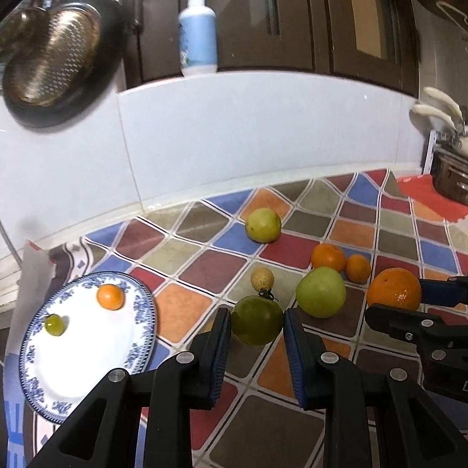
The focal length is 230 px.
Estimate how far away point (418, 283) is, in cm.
13.4
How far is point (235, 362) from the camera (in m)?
0.189
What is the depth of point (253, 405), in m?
0.157
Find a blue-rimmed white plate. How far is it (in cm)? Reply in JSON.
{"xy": [86, 347], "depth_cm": 19.1}
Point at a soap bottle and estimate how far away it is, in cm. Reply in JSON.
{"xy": [206, 63], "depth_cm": 25.4}
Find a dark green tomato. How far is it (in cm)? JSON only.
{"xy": [256, 318], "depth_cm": 11.2}
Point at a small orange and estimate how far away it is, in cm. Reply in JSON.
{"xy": [396, 288], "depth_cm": 13.2}
